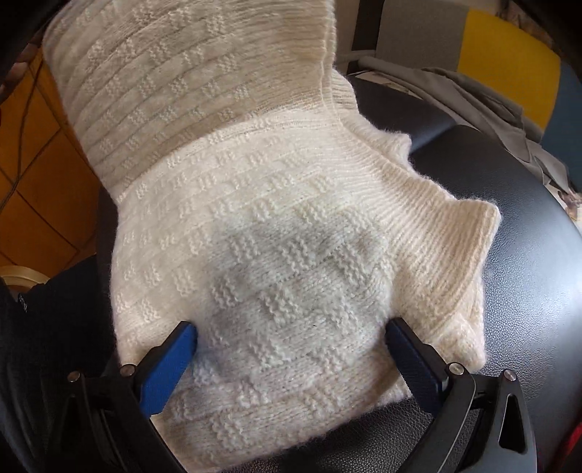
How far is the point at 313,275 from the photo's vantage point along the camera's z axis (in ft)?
0.411

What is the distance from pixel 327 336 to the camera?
0.380 ft

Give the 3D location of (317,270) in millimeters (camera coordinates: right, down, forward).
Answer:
(15, 8, 126)

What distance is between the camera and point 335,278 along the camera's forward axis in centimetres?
12.5

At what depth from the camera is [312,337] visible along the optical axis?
116 mm

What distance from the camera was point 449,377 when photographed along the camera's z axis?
0.222 feet

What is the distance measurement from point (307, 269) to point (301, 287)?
1.1cm

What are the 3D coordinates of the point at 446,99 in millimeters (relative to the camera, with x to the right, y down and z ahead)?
(450, -452, 407)

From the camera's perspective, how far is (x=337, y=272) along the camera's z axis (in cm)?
12.6

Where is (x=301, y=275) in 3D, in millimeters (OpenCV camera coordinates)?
(6, 11, 125)

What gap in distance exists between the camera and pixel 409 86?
477 millimetres

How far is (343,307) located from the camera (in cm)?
12.1

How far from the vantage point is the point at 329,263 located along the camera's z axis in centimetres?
12.7
